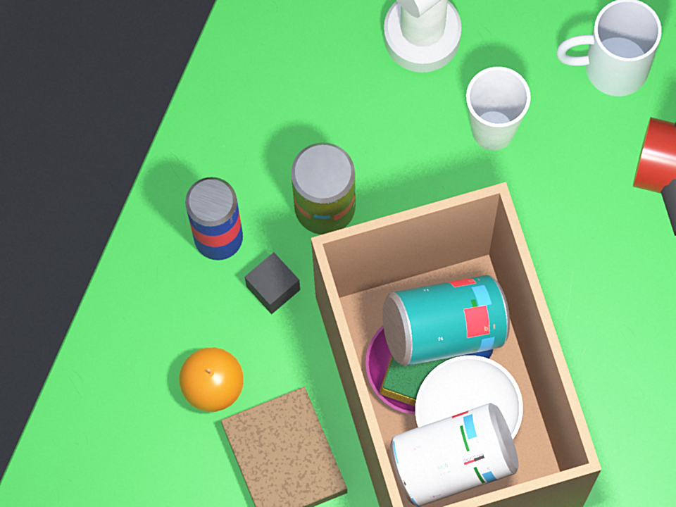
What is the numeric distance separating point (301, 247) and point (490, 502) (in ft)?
1.407

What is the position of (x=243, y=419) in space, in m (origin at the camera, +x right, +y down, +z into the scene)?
(-0.098, 0.173, 2.480)

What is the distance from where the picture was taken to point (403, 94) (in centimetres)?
260.7

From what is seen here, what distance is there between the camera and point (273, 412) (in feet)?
8.142

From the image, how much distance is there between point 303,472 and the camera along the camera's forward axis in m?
2.463

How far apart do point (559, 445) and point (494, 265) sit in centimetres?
21.6

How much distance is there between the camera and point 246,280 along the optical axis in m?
2.518

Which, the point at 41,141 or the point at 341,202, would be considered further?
the point at 41,141

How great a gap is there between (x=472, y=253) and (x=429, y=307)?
0.687ft

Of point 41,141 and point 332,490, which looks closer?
point 332,490

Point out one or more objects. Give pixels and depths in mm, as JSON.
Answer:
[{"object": "cup", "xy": [496, 106], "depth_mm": 2584}, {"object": "block", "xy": [272, 283], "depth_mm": 2506}]

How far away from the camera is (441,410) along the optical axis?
2.425 m

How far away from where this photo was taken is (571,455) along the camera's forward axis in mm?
2369

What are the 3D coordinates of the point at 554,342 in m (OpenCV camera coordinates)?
(0.209, 0.086, 2.301)

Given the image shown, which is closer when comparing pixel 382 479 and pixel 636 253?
pixel 382 479

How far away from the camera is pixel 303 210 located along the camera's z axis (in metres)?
2.498

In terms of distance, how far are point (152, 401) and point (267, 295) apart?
0.544ft

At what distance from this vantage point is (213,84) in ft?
8.572
